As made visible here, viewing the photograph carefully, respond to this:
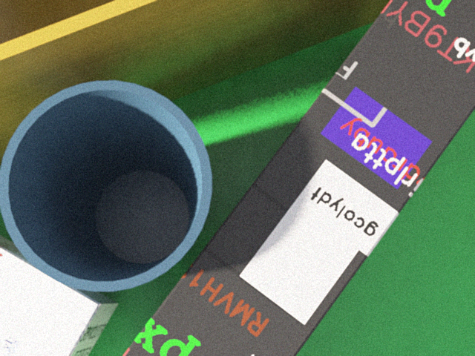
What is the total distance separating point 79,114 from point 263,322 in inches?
3.56

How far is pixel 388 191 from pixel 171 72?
0.103 meters

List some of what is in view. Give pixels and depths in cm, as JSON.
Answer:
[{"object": "cup", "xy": [105, 185], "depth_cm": 35.4}]

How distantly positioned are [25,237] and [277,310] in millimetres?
82

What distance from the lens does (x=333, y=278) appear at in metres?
0.267

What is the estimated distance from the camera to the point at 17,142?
0.845 feet

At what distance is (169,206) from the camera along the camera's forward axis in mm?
357

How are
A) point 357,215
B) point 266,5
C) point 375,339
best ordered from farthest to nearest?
point 375,339 → point 266,5 → point 357,215

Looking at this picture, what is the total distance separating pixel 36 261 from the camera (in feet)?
0.827

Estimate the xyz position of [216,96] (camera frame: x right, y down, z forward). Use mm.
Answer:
(-9, -36, 368)

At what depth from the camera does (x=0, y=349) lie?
30.6 cm

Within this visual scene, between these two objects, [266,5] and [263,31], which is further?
[263,31]

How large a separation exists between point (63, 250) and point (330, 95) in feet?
0.343

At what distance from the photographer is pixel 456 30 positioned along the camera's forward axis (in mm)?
279

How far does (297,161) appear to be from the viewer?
0.893 feet

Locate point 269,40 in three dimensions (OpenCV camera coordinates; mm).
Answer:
(13, -55, 336)

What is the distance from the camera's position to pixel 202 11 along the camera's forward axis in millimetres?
274

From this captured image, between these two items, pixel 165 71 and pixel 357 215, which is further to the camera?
pixel 165 71
